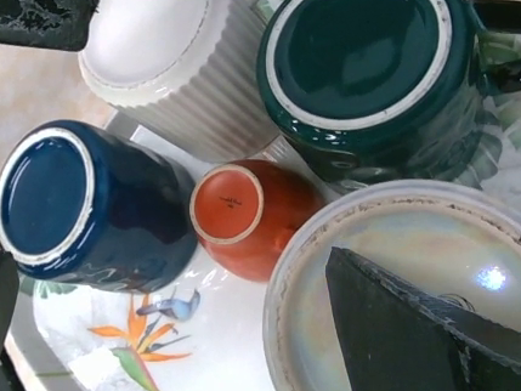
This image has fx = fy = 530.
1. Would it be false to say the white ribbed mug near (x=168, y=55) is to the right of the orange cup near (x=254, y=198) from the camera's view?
yes
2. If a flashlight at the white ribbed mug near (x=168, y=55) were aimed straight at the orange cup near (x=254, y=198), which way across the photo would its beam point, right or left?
right
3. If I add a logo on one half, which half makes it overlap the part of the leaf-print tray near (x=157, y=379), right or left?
left
